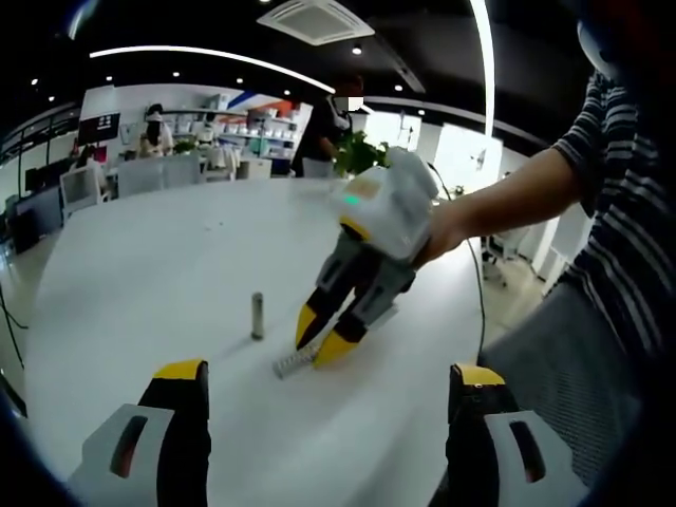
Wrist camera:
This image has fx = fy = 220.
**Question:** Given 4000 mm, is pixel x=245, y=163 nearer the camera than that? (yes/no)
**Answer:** Yes.

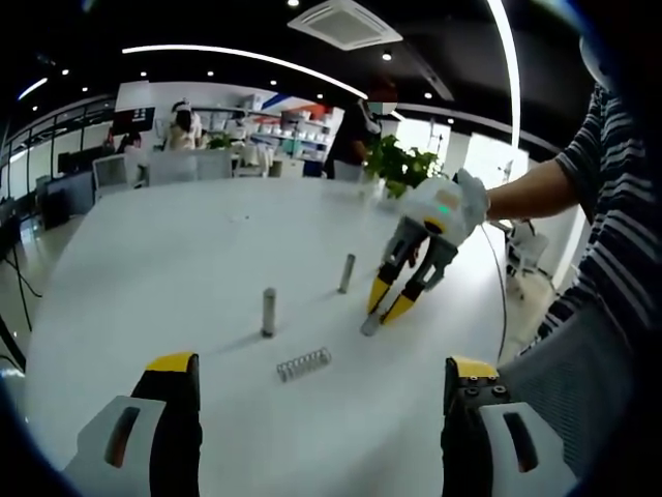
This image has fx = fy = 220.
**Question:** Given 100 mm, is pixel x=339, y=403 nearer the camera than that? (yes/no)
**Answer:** No.

